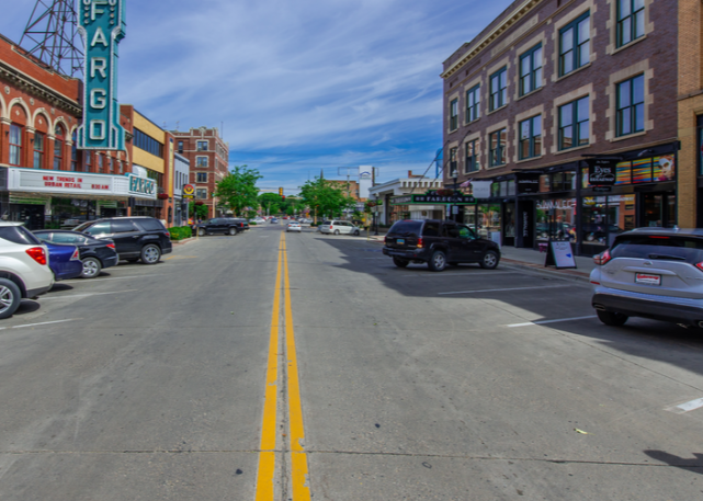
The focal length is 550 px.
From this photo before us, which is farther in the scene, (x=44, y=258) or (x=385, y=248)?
(x=385, y=248)

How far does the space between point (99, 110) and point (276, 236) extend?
74.1ft

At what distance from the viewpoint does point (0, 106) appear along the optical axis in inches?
890

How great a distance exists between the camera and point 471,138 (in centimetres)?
3491

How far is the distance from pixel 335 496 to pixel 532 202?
2667 centimetres

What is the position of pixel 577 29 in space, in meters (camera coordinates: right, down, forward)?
(9.48, -9.49, 24.45)

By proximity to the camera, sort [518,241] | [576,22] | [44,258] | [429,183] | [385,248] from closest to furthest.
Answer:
[44,258] < [385,248] < [576,22] < [518,241] < [429,183]

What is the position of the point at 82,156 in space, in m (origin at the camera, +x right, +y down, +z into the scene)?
(-16.34, -5.73, 31.58)

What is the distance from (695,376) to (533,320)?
3.31m

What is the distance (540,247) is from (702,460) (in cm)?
2240

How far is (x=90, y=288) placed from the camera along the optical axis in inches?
507

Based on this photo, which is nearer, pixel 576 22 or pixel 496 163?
pixel 576 22

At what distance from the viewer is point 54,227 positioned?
85.3 feet

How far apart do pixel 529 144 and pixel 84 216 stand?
24366 mm

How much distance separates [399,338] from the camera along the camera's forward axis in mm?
8172

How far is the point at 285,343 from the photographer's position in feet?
24.7

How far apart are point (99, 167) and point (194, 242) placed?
7.98 m

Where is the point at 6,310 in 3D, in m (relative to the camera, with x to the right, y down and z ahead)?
(-5.77, 1.02, 8.69)

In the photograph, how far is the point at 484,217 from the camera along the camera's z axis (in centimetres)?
3385

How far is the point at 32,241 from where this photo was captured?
9.26 meters

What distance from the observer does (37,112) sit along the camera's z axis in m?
25.8

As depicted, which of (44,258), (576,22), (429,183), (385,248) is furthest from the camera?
(429,183)

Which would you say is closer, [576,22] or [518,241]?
[576,22]
